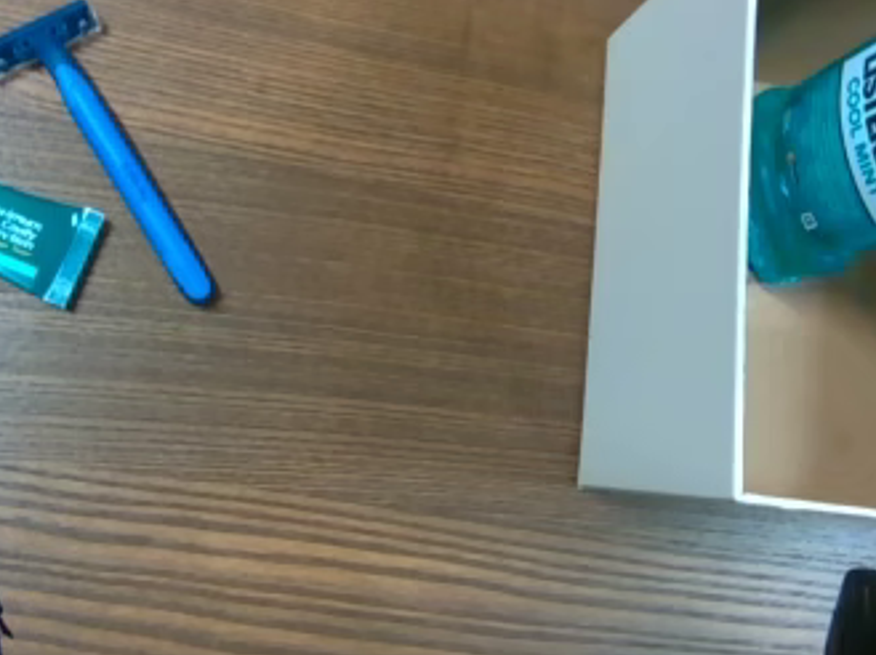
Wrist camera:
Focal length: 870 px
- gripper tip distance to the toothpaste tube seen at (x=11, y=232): 23.5 cm
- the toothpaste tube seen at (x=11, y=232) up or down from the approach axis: Down
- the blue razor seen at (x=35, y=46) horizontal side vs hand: Left
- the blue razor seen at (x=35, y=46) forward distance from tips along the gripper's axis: 23.2 cm
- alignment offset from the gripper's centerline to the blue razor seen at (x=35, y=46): 13.1 cm to the left, 2.2 cm up
